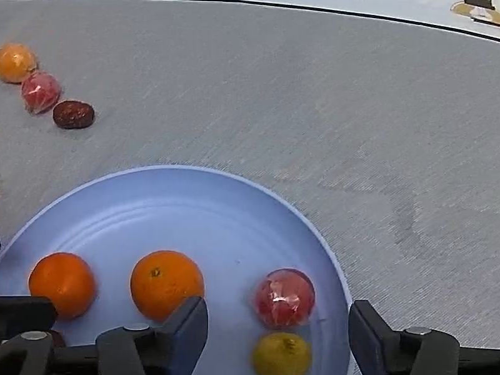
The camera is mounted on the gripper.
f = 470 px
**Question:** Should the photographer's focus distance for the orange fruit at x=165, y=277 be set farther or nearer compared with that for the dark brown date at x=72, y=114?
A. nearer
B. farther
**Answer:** A

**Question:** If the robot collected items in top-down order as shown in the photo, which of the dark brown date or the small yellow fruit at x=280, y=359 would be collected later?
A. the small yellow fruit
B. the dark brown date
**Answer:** A

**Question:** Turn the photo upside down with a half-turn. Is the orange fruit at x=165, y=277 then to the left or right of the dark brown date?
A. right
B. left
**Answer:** B

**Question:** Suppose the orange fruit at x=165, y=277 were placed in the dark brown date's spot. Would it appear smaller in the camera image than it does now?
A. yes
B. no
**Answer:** A

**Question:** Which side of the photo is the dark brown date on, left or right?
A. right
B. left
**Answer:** B

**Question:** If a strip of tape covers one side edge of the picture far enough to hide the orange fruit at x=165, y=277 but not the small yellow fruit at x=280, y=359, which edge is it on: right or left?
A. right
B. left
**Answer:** B

